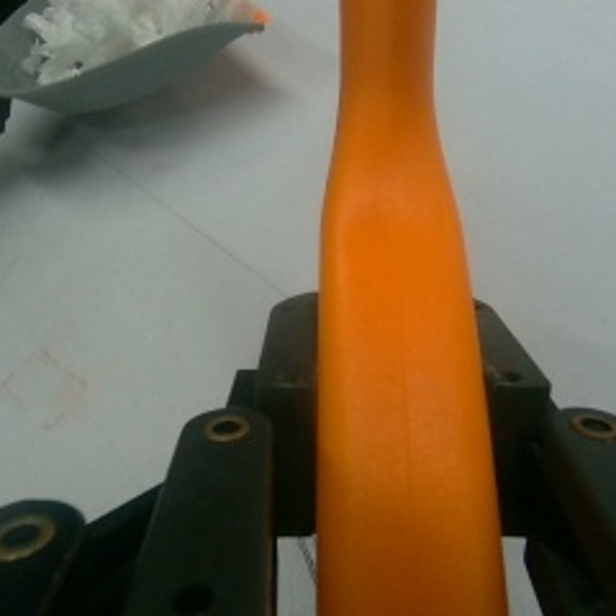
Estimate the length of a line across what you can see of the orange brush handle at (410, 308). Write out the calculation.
Physical size ≈ 2.2 cm
Endpoints: (322, 308), (473, 308)
Size in pixels = 473 - 322 = 151 px
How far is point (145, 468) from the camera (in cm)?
20.8
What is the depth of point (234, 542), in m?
0.05
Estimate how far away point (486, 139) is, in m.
0.26
